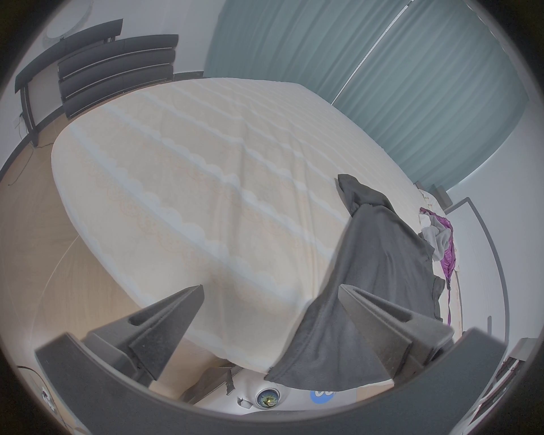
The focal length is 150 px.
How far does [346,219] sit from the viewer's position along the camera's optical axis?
0.245 m

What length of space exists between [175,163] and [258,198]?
11.2 centimetres

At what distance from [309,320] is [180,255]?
5.57 inches

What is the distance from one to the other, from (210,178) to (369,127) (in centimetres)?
170.1

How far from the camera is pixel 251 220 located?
164 millimetres

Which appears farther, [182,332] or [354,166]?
[354,166]

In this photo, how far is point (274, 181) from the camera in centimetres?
21.1

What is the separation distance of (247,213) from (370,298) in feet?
0.454

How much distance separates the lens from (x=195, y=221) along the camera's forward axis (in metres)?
0.136

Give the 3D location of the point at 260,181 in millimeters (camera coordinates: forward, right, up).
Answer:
(199, -14, 49)

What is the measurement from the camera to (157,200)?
12.7cm

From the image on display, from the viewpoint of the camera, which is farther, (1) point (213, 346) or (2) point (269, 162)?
(2) point (269, 162)

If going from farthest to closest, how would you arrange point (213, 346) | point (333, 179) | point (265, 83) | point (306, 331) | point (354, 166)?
point (265, 83), point (354, 166), point (333, 179), point (306, 331), point (213, 346)

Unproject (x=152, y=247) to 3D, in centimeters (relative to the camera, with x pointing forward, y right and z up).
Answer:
(10.8, -10.6, -2.7)

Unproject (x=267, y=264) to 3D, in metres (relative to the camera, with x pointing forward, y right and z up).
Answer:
(0.148, -0.004, -0.048)

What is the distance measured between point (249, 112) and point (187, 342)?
1.340 feet

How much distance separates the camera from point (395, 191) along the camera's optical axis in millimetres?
504

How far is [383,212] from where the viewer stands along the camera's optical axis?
1.057ft

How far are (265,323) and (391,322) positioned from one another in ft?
0.362

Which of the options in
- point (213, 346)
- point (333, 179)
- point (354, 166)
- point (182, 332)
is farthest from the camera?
point (354, 166)

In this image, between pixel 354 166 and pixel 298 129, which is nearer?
pixel 298 129

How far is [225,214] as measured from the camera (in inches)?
6.00

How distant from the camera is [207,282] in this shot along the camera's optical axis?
4.59 inches
